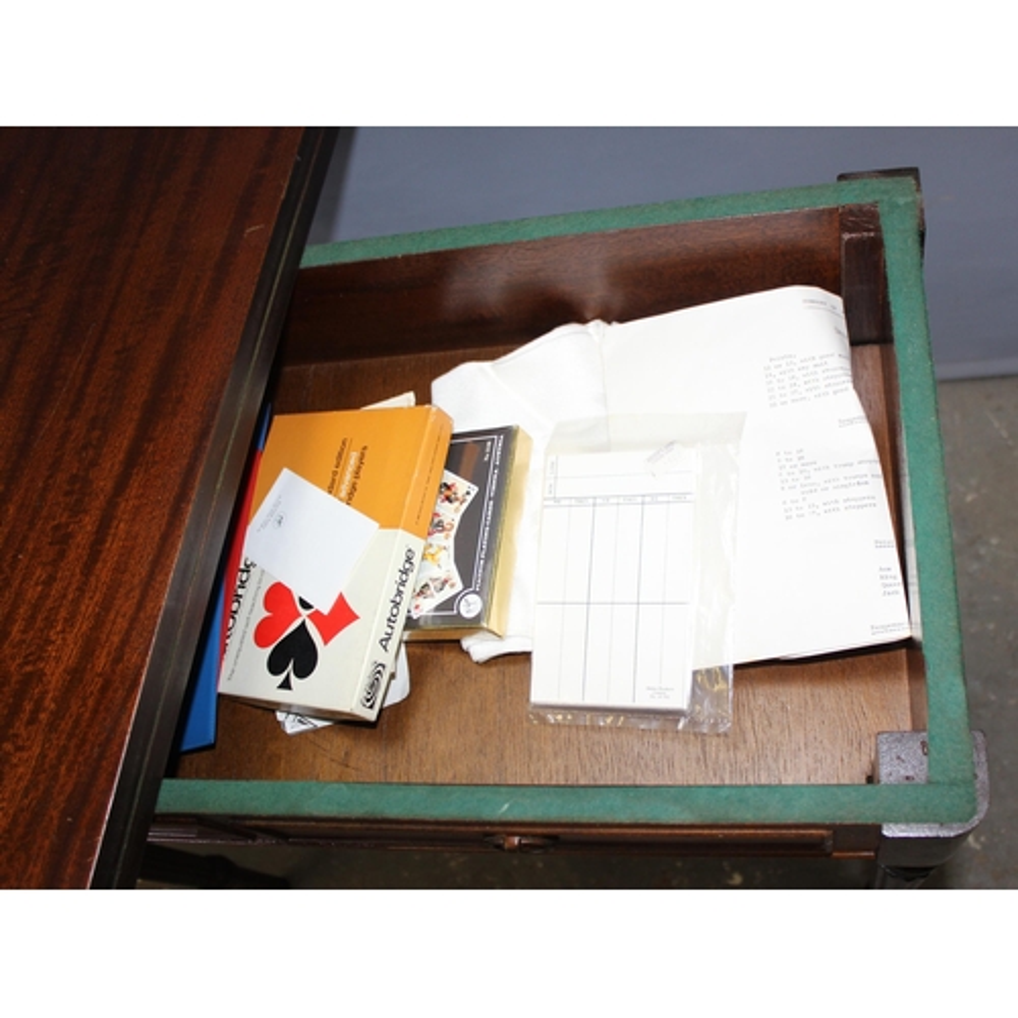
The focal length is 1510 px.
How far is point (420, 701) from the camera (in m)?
0.862
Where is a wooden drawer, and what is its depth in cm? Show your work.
Pixel: (485, 707)
Edges: (436, 841), (852, 182)
Size in pixels = √((852 - 436)² + (841 - 182)²) = 779 px
Actual size ≈ 43.0 cm
Distance = focal length · actual size / size in pixels = 1510 · 43.0 / 779 = 83.4 cm
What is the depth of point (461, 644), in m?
0.863
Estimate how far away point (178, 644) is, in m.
0.710
